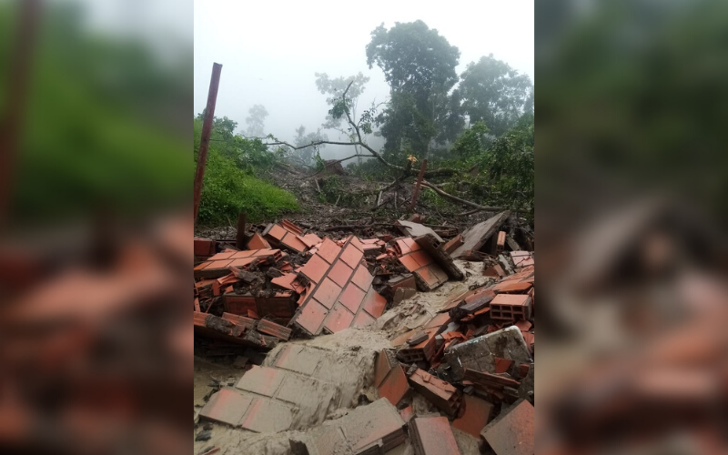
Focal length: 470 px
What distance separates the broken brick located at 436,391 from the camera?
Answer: 209 cm
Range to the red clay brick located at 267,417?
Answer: 209 cm
